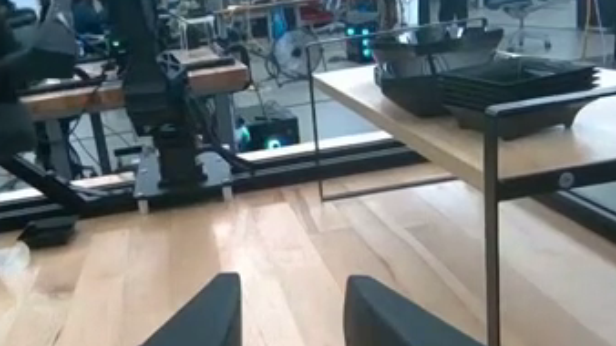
Point (239,8) sits 344 cm from the camera.
Of point (529,86) and point (542,186), the one farther from the camera is point (529,86).
The depth of point (123,295) exceeds that of point (498,153) by 20 cm.
The real-world distance between point (498,153) and point (288,15) is approximately 329 cm.
From the viewpoint of this photo, point (511,232) is 59 cm away.
By my estimate, point (288,15) is 348 cm from the camera.
The 3D distance between point (511,232) and point (123,295) comes to 38 cm.
